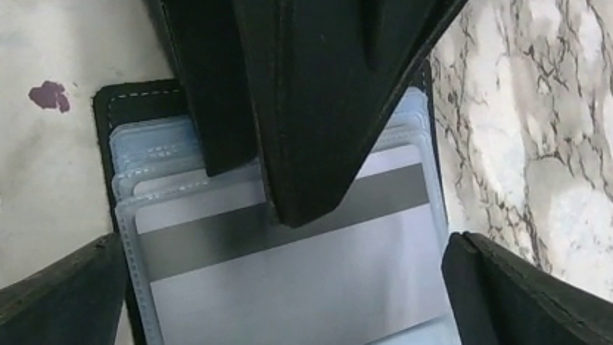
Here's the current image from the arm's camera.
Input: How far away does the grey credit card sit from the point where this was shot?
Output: 0.163 m.
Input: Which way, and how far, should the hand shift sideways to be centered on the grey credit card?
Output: 0.010 m to the left.
